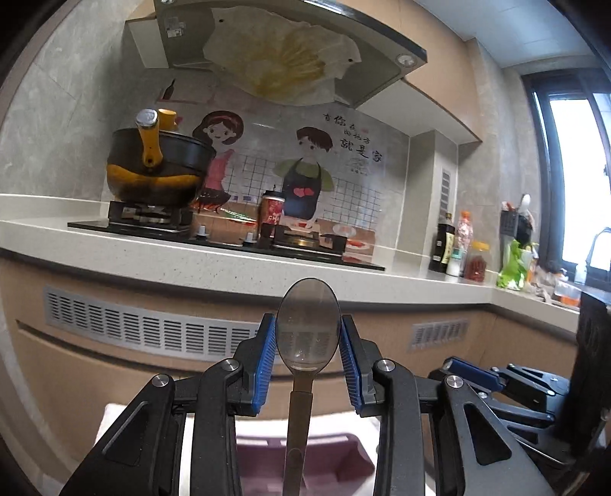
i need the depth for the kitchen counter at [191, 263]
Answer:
~29.3 centimeters
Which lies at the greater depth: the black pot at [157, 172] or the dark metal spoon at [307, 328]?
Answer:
the black pot
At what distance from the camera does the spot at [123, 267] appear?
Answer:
~25.7 centimeters
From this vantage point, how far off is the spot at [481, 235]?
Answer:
~83.9 centimeters
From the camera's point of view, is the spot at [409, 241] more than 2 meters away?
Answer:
no
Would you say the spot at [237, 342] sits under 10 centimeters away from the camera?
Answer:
no
